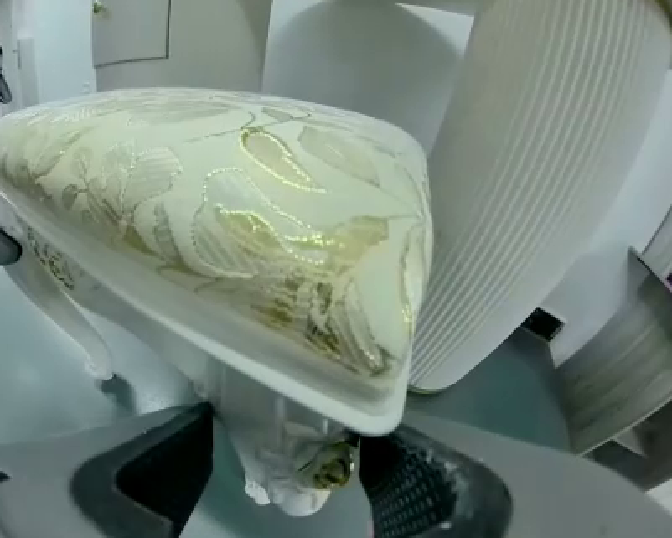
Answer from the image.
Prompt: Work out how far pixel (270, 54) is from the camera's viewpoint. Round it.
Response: 0.63 m

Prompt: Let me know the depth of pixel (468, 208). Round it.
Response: 0.30 m

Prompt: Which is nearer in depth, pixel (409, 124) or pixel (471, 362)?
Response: pixel (471, 362)

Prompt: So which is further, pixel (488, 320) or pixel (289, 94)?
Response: pixel (289, 94)

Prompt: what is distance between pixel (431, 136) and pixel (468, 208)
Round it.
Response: 0.46 m

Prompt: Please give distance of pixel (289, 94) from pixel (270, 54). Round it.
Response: 0.14 m

